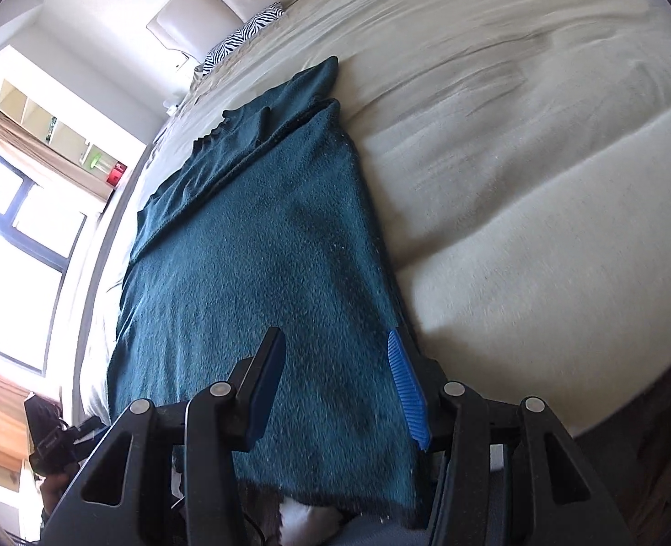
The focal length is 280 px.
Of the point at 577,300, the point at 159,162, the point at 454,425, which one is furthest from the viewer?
the point at 159,162

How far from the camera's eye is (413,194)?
0.638 feet

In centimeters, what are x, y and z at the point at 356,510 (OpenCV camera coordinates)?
(1.2, 14.3, 12.7)

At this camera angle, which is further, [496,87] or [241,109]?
[241,109]

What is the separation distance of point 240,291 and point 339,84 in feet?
0.960

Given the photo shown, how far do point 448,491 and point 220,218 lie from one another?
0.353 metres

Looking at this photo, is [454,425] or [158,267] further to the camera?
[158,267]

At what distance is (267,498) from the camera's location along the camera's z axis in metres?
0.158

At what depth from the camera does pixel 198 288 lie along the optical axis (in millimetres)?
297

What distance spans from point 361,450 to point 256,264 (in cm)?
17.8

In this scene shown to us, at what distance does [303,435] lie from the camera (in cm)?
16.3

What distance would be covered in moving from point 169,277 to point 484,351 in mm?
397

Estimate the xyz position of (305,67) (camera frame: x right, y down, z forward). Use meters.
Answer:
(-0.057, -0.379, 0.425)

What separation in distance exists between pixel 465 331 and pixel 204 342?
0.772 ft

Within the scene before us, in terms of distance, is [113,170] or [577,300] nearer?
[577,300]

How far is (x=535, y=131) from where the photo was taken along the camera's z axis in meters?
0.152

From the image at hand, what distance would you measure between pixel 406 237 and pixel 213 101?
865mm

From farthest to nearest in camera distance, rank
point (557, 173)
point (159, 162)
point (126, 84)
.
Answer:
point (126, 84) → point (159, 162) → point (557, 173)

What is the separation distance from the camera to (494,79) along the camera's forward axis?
18.6 cm

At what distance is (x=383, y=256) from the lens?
0.611 ft

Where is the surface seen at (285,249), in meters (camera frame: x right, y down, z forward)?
(-0.043, -0.020, 0.238)

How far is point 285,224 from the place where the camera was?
25.3 centimetres

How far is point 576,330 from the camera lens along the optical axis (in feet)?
0.310
